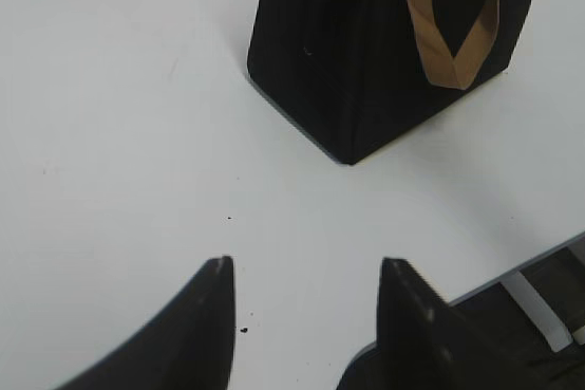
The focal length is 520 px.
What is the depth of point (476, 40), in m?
0.466
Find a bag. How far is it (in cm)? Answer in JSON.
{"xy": [387, 18], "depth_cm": 38.0}
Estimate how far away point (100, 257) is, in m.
0.371
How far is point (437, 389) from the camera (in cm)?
7.6
